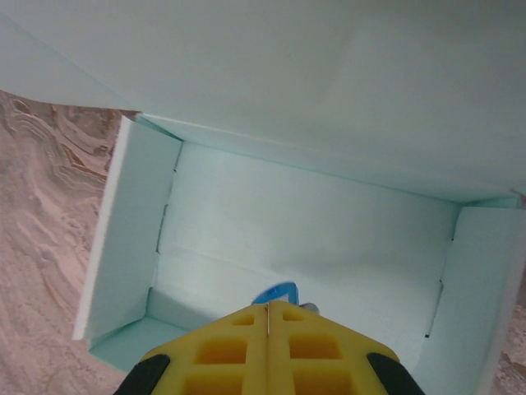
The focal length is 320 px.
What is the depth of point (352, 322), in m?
0.15
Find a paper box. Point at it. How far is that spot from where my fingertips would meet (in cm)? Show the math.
Where the fingertips would meet: at (267, 319), depth ~ 9.3 cm
Paper box: at (205, 225), depth ~ 17.1 cm
Forward = object depth - fingertip depth = 17.1 - 9.3 = 7.8 cm
Right of the fingertips ~ -3.2 cm
Down from the fingertips ~ -2.1 cm
Total distance = sqrt(forward**2 + right**2 + down**2) = sqrt(7.8**2 + (-3.2)**2 + (-2.1)**2) = 8.7 cm
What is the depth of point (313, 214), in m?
0.16
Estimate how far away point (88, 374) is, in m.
0.19
